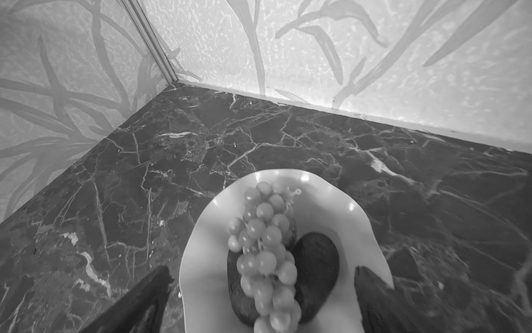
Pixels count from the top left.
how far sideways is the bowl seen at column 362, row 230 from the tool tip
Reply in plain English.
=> To be in line with the bowl seen at column 362, row 230, the fingertips should slide 12.1 cm right.
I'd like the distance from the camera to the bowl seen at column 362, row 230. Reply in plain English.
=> The bowl seen at column 362, row 230 appears at a camera distance of 21.6 cm.
